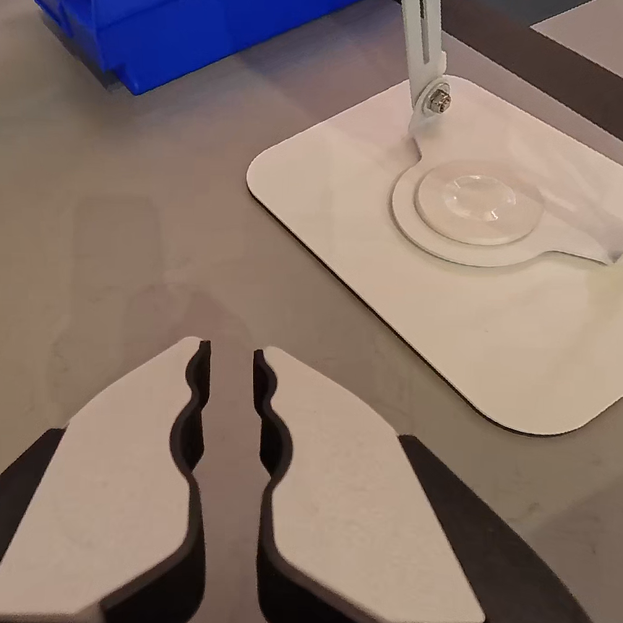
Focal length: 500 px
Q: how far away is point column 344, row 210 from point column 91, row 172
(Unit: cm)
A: They're about 16.3 cm apart.
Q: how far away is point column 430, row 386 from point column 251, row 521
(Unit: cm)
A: They're about 9.9 cm apart.
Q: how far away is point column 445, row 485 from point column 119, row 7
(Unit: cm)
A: They're about 34.6 cm apart.
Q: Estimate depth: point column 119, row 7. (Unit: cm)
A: Its depth is about 31.7 cm.
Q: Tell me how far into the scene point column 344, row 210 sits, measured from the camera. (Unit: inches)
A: The camera is 11.6 in from point column 344, row 210.
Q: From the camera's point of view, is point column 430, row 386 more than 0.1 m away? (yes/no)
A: yes
